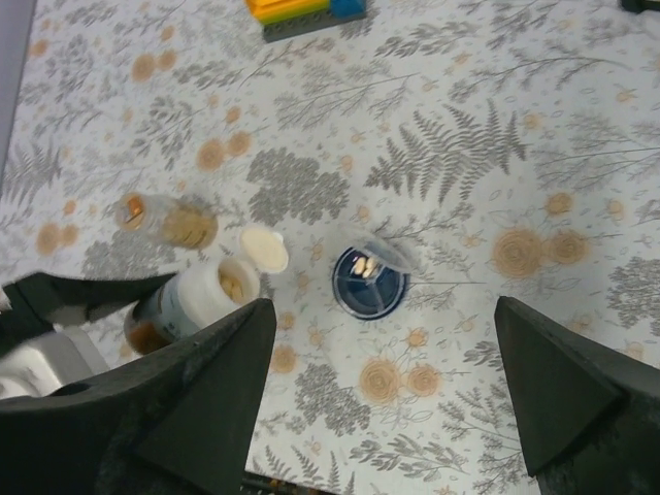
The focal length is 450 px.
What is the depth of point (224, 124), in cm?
52.4
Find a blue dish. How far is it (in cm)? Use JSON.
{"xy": [368, 299], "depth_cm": 42.1}
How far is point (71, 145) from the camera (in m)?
0.610
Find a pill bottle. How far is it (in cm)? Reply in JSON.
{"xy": [174, 222], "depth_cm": 45.0}
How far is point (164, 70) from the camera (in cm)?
57.0
